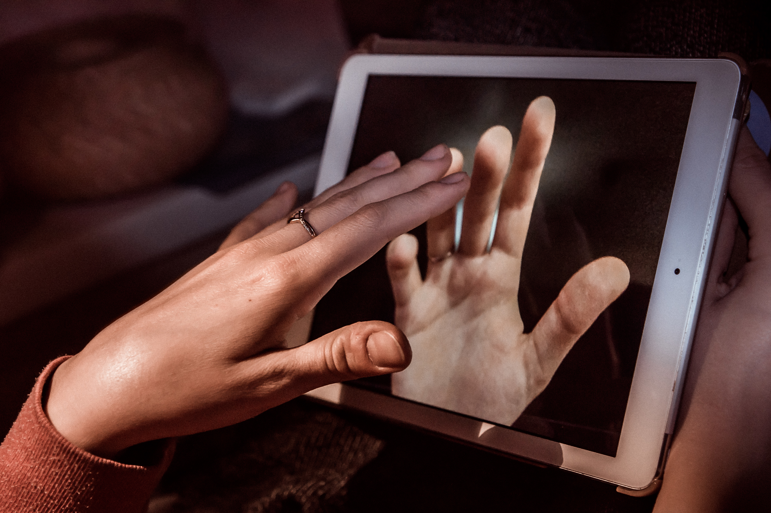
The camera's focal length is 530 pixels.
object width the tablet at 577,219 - 8 inches
